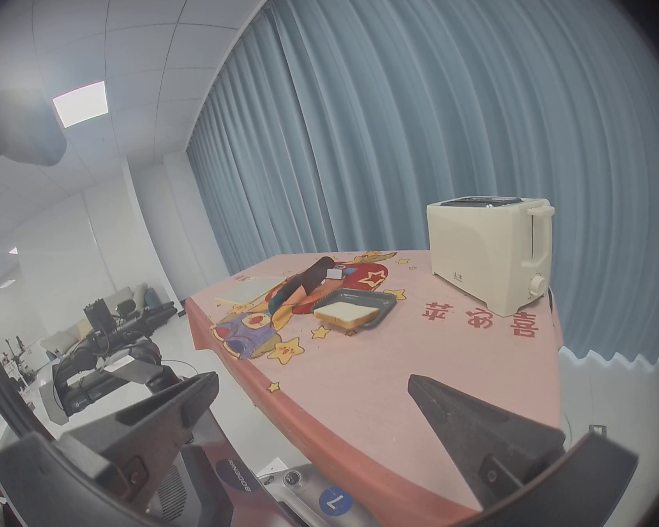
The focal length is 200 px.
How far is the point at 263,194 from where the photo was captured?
1.919 meters

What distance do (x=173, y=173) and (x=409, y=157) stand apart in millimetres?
4090

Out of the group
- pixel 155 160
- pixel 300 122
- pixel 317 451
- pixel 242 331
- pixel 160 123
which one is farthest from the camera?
pixel 155 160

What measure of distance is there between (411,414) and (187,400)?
208 mm

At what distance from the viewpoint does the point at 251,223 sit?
235.4 cm

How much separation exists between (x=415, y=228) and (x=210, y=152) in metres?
2.914

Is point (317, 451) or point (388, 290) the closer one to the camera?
point (317, 451)

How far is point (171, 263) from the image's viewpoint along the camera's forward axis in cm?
310.4

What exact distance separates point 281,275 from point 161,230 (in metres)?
3.691

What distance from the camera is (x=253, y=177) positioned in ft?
6.372

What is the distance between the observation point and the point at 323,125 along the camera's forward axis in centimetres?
121.6

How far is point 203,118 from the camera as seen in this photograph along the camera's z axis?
2224mm

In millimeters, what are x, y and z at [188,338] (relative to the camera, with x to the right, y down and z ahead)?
(-1776, 940, 2101)

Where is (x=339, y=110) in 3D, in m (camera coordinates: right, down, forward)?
(0.072, -0.951, 1.094)

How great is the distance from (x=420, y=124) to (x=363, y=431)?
1185mm

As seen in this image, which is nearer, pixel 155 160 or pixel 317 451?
pixel 317 451

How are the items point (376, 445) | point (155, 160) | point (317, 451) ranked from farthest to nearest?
point (155, 160) → point (317, 451) → point (376, 445)

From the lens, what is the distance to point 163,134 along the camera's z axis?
2.230 metres

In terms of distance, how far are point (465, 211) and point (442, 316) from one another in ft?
0.580

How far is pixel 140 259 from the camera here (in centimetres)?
271.7

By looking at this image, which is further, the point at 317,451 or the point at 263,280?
the point at 263,280

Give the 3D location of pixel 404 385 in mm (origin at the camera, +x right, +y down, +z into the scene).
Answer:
(91, 142, 208)

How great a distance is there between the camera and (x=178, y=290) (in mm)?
3187
